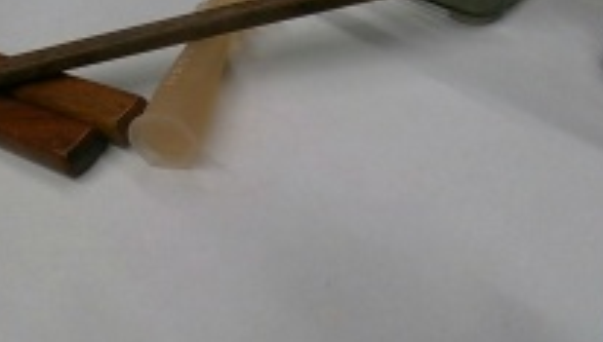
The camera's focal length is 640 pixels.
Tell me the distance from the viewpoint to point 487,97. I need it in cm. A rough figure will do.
20 cm.
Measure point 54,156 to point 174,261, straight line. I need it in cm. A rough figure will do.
5 cm.
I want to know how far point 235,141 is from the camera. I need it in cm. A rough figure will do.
19 cm.
